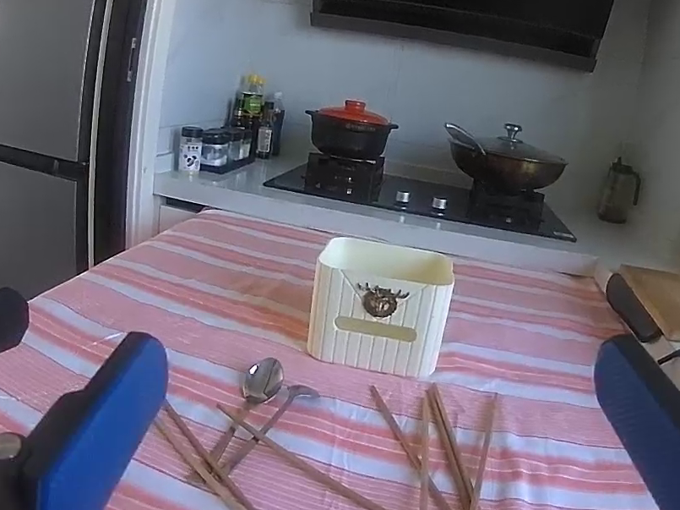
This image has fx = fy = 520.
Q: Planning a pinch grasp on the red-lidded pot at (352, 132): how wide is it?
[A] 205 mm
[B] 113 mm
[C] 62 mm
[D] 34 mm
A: [A]
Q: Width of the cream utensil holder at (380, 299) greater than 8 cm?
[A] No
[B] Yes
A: [B]
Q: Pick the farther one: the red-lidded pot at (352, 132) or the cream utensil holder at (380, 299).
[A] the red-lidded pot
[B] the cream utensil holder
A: [A]
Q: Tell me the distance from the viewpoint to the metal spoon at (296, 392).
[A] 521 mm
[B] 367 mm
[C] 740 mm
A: [A]
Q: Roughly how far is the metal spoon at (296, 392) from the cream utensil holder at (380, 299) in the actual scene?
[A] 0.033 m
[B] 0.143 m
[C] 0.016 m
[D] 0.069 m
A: [B]
